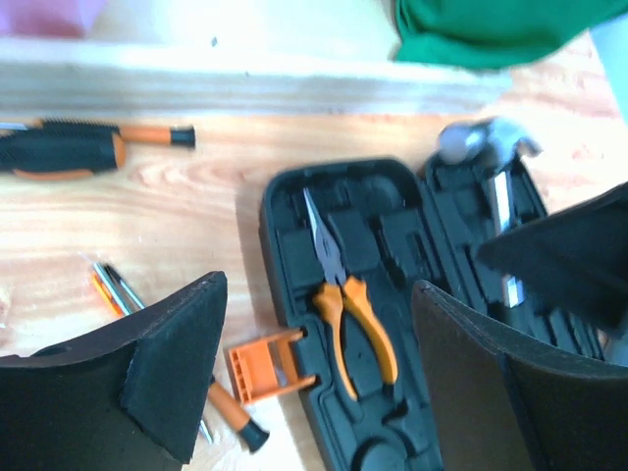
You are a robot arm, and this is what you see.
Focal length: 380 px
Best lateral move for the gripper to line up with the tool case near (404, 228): right.
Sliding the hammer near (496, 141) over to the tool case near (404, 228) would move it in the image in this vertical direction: down.
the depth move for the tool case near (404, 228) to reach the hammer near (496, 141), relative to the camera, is closer
